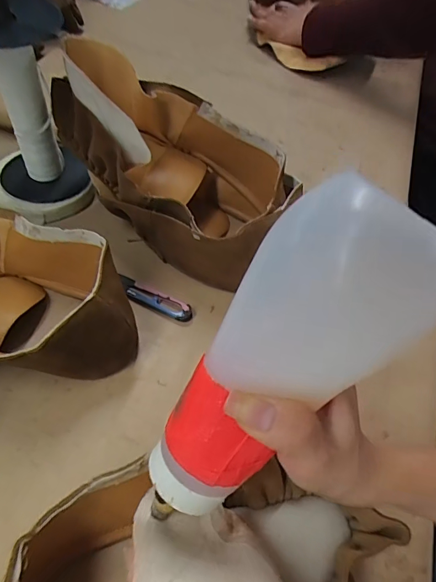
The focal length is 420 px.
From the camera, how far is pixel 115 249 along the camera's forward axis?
1.487ft

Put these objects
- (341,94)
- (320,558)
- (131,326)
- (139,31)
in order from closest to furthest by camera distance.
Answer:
(320,558) < (131,326) < (341,94) < (139,31)

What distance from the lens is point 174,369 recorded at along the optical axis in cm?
36.7

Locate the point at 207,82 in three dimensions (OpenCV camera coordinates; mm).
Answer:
(-16, -317, 633)

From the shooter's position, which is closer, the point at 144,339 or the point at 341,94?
the point at 144,339

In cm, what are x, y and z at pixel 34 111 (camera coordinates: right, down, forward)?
(-17.7, -17.3, 40.1)

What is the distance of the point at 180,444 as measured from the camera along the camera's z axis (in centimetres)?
19.6

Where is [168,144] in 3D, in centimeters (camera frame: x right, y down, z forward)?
(-5.3, -15.8, 44.7)

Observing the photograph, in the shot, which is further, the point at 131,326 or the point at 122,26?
the point at 122,26

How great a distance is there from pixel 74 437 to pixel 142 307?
0.131m

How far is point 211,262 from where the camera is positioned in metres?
0.391

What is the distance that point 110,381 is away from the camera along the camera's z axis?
35.6 centimetres

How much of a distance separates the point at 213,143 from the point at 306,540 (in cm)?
35.8

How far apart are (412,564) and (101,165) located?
16.18 inches

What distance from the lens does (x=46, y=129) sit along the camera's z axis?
0.415 m

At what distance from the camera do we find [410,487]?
0.784 feet

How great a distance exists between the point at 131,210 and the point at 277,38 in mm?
483

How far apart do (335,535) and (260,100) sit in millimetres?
535

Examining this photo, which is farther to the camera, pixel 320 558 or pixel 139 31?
pixel 139 31

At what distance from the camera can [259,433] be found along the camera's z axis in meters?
0.175

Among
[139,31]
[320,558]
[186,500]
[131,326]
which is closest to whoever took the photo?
[186,500]

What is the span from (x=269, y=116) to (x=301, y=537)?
1.636 feet

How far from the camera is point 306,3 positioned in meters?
0.719
